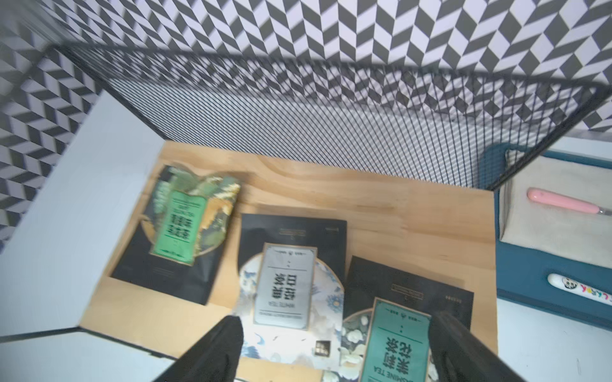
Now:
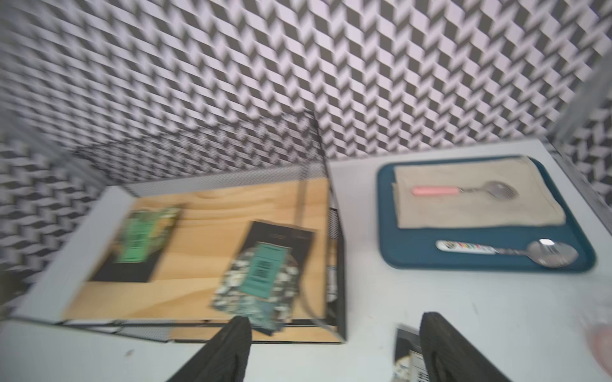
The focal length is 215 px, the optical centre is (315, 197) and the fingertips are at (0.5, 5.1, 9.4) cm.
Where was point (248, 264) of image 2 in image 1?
[365, 339]
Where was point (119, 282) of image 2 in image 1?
[160, 293]
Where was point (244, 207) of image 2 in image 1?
[347, 209]
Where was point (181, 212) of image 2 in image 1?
[242, 190]
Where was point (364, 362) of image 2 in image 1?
out of view
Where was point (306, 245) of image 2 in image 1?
[464, 316]
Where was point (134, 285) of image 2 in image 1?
[184, 305]
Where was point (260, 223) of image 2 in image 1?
[374, 264]
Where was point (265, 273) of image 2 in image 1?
[402, 364]
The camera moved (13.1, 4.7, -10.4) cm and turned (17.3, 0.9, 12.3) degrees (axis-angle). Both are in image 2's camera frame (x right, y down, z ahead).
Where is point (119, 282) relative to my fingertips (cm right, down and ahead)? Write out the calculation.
In image 1: (160, 293)
Lens distortion: small
With the camera's turn undone = (160, 293) rotated by (-17.3, -0.9, -12.3) degrees = (154, 432)
Disparity in y = 432 − 282 = 150 px
Pixels from centre = 432 − 197 = 235 px
Depth = (focal length × move down − pixels from centre × move ahead) ÷ disparity = (215 × 4.7 − 235 × (-10.4)) ÷ 150 = (1010.5 − (-2444)) ÷ 150 = 3454.5 ÷ 150 = 23.0 cm
Right of the camera ≈ -21.1 cm
Down from the camera ≈ 8.6 cm
Offset = (right, down, depth) − fingertips = (-21.1, 8.6, 23.0) − (0.5, 5.1, 9.4) = (-21.6, 3.5, 13.6) cm
Is that point where the fingertips would close? no
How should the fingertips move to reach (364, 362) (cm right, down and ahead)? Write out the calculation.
In image 1: out of view, so can't triangulate
Depth by eye ≈ 29.5 cm
Right of the camera ≈ 6.8 cm
Down from the camera ≈ 21.2 cm
Offset = (right, down, depth) − fingertips = (6.8, 21.2, 29.5) − (0.5, 5.1, 9.4) = (6.3, 16.1, 20.1) cm
Is that point where the fingertips would close? no
